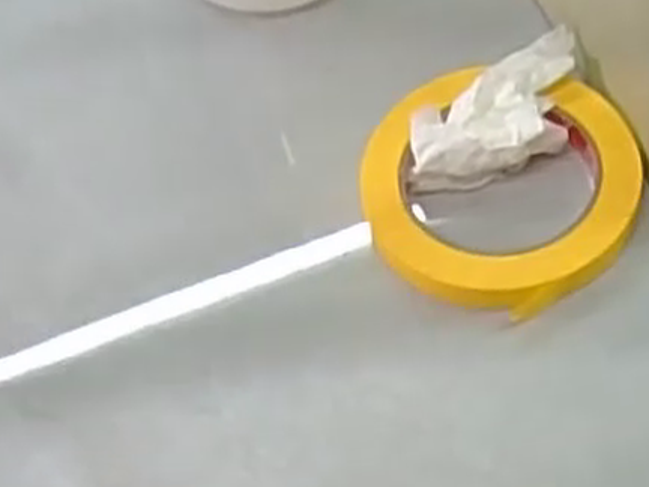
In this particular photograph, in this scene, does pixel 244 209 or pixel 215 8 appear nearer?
pixel 244 209

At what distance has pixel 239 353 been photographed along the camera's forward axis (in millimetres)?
448

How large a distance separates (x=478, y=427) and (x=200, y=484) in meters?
0.10

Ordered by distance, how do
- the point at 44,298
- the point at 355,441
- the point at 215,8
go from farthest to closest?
1. the point at 215,8
2. the point at 44,298
3. the point at 355,441

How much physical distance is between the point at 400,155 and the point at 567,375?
0.371 ft

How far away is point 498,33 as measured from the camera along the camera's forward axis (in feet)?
1.73

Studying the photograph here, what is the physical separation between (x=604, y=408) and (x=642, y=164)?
0.338 feet

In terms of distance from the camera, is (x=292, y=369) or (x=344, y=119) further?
(x=344, y=119)

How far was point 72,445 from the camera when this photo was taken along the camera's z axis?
444 mm

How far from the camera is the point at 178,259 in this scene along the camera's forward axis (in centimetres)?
48.8

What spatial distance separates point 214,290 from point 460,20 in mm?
172

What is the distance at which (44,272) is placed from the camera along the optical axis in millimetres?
494

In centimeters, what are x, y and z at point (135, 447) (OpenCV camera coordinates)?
(-6.8, 7.5, 43.8)

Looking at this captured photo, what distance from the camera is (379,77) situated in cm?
52.5

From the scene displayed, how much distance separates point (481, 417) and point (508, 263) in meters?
0.06

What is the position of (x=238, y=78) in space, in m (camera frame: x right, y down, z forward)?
(-0.037, -0.072, 0.530)

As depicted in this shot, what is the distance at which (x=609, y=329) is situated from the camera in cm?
42.6

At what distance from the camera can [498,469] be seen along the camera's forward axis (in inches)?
16.07

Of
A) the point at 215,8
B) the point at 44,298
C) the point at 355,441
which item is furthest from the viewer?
the point at 215,8

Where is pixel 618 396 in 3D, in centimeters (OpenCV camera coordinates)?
(10.6, 5.5, 41.1)

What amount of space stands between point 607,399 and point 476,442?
0.05 metres

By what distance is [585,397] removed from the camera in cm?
41.4

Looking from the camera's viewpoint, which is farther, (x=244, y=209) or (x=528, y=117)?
(x=244, y=209)
